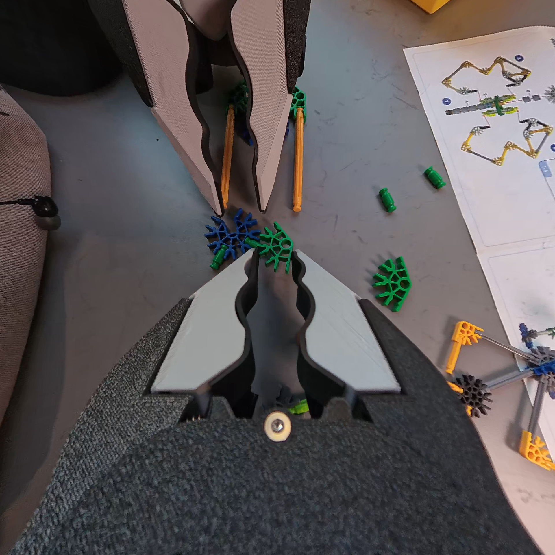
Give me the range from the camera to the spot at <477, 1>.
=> 21.2 centimetres
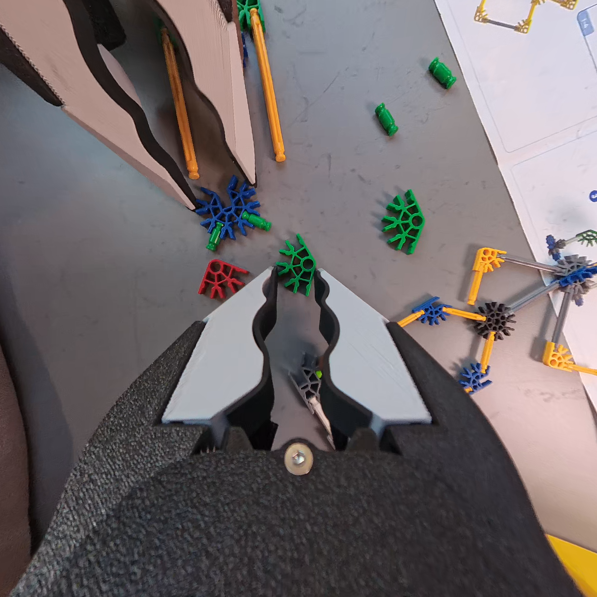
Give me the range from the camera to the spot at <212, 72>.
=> 10.5 centimetres
